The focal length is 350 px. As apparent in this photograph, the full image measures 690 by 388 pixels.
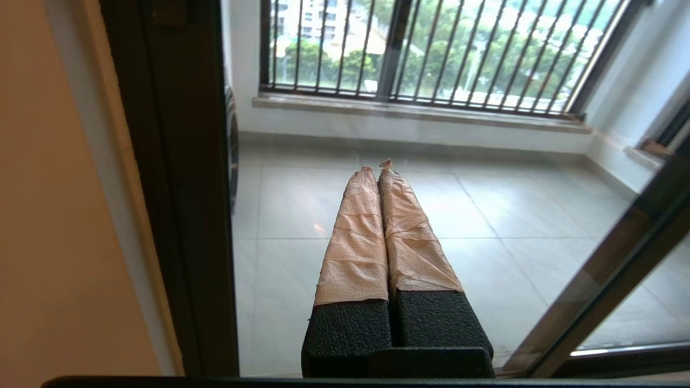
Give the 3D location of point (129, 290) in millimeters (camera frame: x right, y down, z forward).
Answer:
(-178, 77, 286)

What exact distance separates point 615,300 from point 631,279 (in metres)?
0.069

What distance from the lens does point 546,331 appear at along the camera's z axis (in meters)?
0.878

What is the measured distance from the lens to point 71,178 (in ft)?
0.713

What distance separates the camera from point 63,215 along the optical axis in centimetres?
22.8

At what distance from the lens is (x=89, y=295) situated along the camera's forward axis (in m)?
0.270

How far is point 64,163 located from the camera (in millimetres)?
211

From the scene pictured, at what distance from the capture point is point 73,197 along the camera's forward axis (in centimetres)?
22.4

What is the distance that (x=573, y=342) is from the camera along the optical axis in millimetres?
855

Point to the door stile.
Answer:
(183, 189)

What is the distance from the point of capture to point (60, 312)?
0.265 metres

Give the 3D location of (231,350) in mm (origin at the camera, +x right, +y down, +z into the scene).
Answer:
(-168, 227, 513)
